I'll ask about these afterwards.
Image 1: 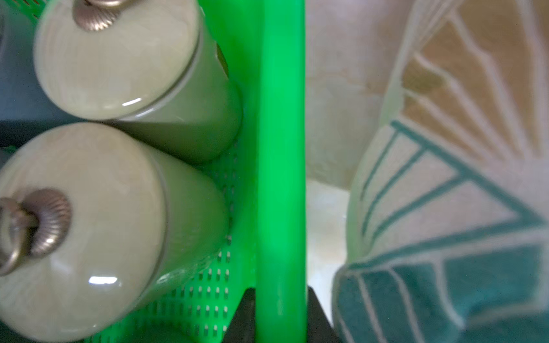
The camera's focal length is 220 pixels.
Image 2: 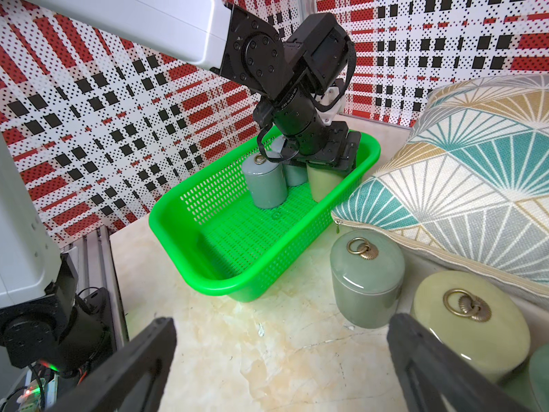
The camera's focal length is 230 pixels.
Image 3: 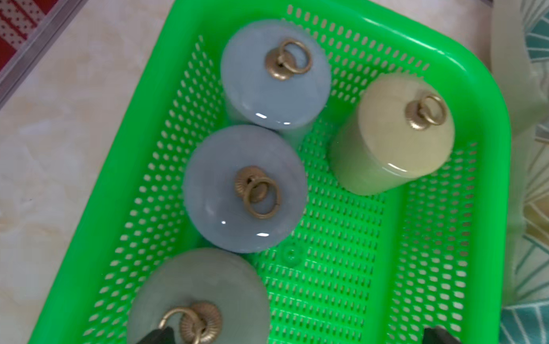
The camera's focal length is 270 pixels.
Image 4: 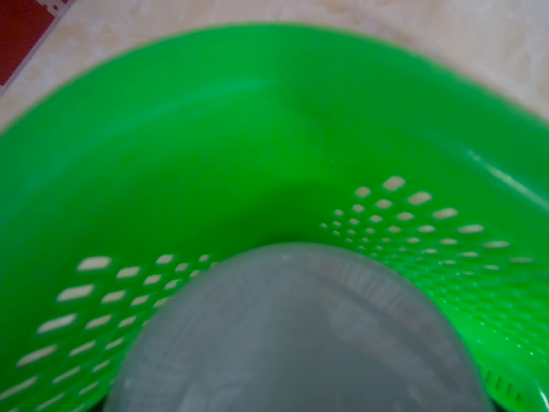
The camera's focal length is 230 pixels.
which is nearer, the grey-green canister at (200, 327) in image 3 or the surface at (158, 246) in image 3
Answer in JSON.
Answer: {"result": "grey-green canister at (200, 327) in image 3"}
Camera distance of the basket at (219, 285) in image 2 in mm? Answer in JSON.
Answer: {"result_mm": 260}
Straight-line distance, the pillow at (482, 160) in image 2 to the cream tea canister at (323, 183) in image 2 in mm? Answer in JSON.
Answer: {"result_mm": 226}
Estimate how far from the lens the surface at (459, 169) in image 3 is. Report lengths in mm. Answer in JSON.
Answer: {"result_mm": 219}
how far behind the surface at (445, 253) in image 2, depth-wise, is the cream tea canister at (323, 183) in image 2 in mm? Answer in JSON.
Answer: {"result_mm": 178}
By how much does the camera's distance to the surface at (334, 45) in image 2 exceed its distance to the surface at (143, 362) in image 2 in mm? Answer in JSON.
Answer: {"result_mm": 196}
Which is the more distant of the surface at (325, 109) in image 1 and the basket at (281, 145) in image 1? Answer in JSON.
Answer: {"result": "surface at (325, 109) in image 1"}
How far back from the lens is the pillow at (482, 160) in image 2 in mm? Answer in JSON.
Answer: {"result_mm": 231}
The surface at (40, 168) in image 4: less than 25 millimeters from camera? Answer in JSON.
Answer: {"result": false}
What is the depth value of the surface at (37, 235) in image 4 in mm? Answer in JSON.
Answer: {"result_mm": 47}
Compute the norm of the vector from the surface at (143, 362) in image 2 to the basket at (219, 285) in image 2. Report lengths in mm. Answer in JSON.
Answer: {"result_mm": 184}
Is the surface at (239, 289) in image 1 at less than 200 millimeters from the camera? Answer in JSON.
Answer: {"result": true}
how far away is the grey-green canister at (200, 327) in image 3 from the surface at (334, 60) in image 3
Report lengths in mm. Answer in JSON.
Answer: {"result_mm": 218}
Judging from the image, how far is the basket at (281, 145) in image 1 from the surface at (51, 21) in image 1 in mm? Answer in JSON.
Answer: {"result_mm": 112}
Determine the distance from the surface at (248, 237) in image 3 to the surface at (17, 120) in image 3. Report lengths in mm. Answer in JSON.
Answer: {"result_mm": 241}
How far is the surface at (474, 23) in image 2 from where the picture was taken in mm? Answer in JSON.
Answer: {"result_mm": 431}
